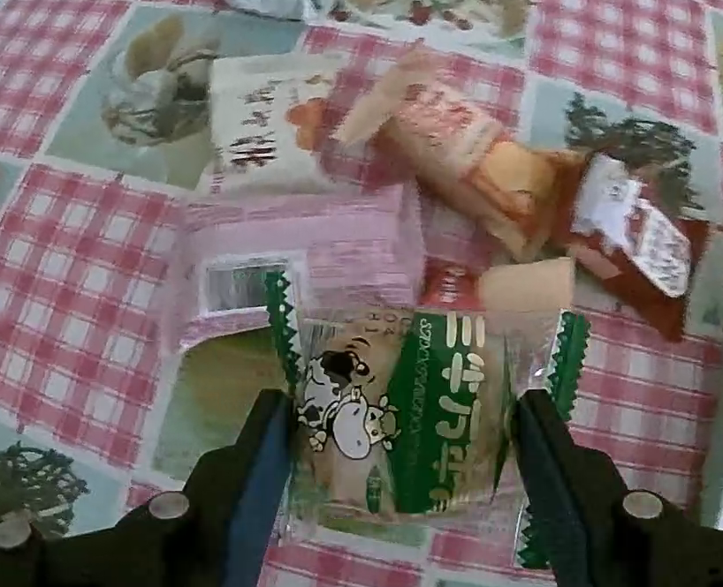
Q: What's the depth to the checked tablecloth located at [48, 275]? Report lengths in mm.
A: Approx. 225 mm
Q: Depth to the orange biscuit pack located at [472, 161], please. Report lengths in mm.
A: Approx. 207 mm
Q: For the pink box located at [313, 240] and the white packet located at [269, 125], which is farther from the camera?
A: The white packet
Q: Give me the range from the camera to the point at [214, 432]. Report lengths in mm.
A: Approx. 205 mm
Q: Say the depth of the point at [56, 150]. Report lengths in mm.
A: Approx. 247 mm
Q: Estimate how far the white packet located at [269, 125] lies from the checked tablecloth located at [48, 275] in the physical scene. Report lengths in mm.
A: Approx. 125 mm
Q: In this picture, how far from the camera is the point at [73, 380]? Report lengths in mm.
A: Approx. 210 mm
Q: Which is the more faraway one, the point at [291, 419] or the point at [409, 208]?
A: The point at [409, 208]
